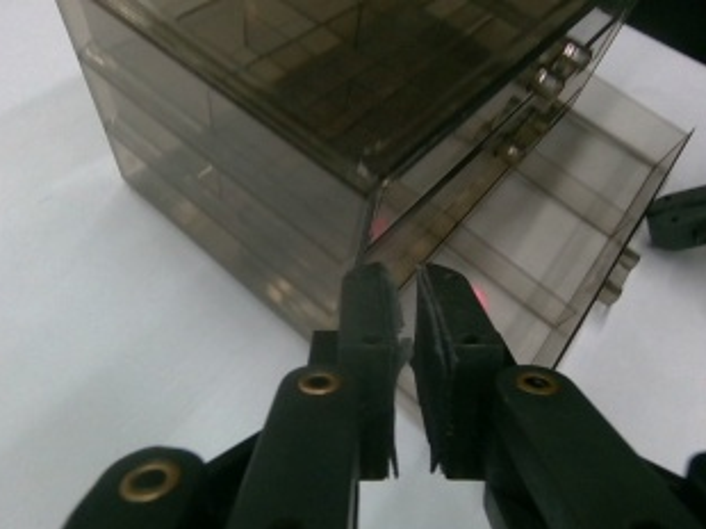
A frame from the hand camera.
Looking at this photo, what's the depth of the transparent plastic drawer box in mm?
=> 123 mm
